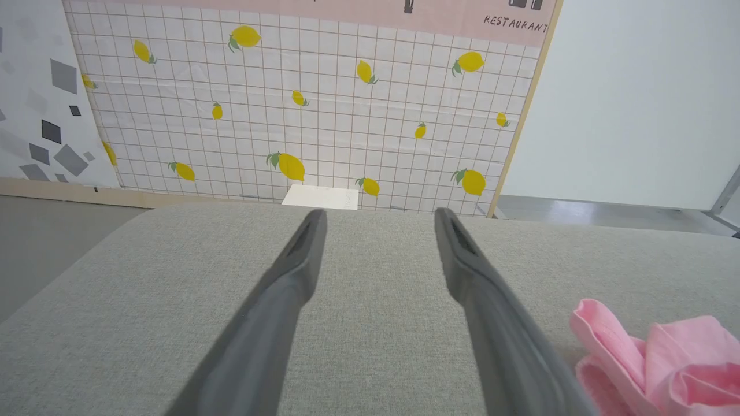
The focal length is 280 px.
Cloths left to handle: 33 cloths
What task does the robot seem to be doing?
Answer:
It may be about to handle the pink cloth, though the gripper isn't holding anything yet.
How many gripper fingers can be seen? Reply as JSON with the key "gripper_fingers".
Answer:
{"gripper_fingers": 2}
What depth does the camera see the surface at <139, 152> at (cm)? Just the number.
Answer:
86.1
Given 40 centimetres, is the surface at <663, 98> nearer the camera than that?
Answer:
Nope
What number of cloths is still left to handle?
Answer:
33 cloths
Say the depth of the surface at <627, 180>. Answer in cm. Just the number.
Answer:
111.1
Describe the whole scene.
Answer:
Two blurry gripper fingers reach over a mostly empty grey surface, with a crumpled pink cloth at the lower right. Behind it stands a white grid-patterned panel printed with yellow lemons, with a pink band along its top. A white sheet with grey squares is at the left, and a plain pale panel is at the right.
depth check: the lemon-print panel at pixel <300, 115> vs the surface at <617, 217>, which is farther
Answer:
surface at <617, 217>
